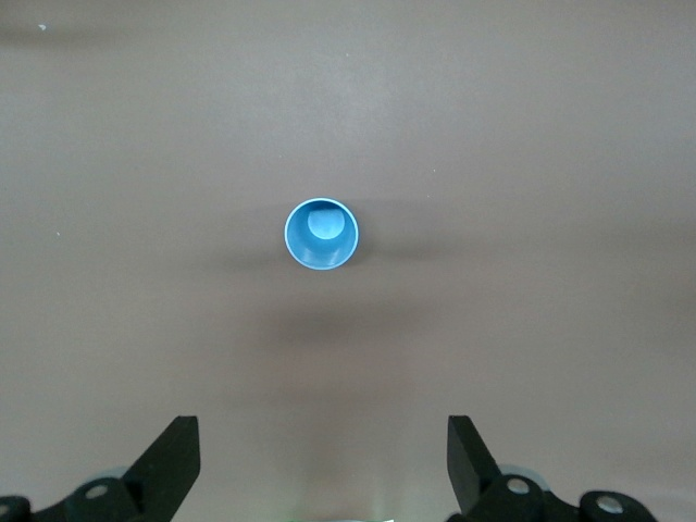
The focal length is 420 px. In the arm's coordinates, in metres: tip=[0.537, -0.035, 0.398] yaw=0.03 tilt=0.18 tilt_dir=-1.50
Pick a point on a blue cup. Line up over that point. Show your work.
Blue cup: at (322, 234)
Going straight down, the gripper lands at: (340, 232)
Gap right in the image ~ -0.024 m
Gap up in the image ~ -0.003 m
Image right, in the arm's axes = (cos(yaw), sin(yaw)) = (cos(0.03), sin(0.03)) = (1.000, 0.030)
Image up, in the arm's axes = (-sin(yaw), cos(yaw)) = (-0.030, 1.000)
Move = gap right * image right + gap up * image up = -0.024 * (1.000, 0.030) + (-0.003) * (-0.030, 1.000) = (-0.024, -0.004) m
Goal = tip + move = (0.537, -0.035) + (-0.024, -0.004) = (0.513, -0.039) m
Length of the move = sqrt((-0.024)**2 + (-0.004)**2) = 0.024 m
Lined up already (within 0.02 m)? 0.024 >= 0.02, so no
